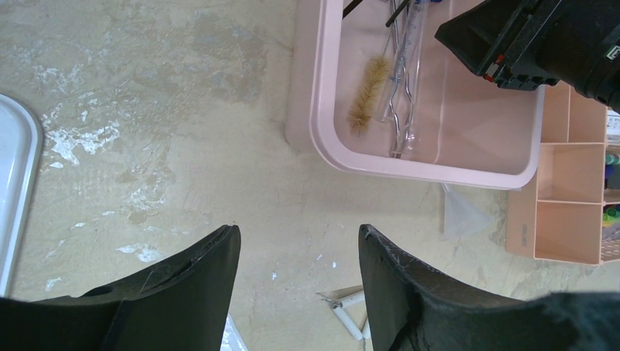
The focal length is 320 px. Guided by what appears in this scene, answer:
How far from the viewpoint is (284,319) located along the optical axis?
0.339 meters

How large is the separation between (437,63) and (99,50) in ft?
1.142

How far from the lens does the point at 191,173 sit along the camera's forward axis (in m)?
0.298

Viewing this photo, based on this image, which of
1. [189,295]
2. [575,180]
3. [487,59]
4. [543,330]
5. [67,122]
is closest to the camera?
[543,330]

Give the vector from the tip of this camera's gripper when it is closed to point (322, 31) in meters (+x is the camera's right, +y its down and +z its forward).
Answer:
(0.013, -0.114, 0.043)

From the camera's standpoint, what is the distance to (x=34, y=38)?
0.250m

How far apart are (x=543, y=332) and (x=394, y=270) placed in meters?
0.053

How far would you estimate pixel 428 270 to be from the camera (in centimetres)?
9.0

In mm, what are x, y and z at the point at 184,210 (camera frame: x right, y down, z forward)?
(-123, 31, 297)

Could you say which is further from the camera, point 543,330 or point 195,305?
point 195,305

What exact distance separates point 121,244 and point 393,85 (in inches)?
12.92

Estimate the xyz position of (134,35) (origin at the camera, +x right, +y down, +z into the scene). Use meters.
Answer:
(-0.160, -0.127, 0.276)

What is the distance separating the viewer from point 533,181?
43.7 centimetres

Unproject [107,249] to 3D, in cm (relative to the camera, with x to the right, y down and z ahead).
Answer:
(-18.2, 6.2, 27.3)

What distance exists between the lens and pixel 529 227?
0.442 meters

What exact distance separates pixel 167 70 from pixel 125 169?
0.319 feet

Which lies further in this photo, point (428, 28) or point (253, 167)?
point (428, 28)

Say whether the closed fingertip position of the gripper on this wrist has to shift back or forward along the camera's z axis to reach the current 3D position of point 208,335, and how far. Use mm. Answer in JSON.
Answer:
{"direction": "back", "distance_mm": 46}

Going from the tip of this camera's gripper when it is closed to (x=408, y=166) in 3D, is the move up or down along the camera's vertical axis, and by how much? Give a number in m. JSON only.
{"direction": "up", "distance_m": 0.033}

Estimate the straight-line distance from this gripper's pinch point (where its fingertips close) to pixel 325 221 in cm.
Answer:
20.9

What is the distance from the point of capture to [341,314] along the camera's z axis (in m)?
0.361

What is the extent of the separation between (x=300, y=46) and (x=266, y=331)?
0.947ft

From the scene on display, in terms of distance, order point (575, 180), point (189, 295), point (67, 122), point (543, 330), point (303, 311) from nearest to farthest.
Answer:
point (543, 330) → point (189, 295) → point (67, 122) → point (303, 311) → point (575, 180)

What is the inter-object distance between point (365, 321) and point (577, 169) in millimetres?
367

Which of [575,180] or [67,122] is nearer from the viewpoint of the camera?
[67,122]

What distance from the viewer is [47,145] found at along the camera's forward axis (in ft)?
0.836

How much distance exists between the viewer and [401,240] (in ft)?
1.305
